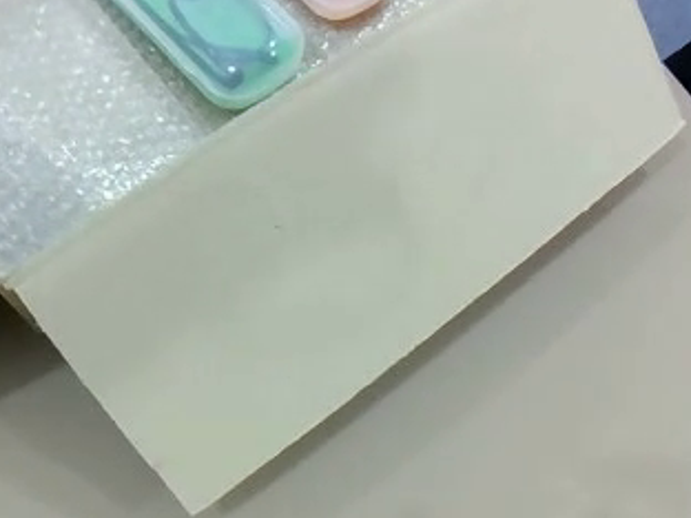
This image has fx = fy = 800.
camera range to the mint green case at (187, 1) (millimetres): 413
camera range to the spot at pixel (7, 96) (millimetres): 401
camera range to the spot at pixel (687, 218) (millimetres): 445
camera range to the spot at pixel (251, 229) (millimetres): 335
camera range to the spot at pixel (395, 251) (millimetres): 365
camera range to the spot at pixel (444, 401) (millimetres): 393
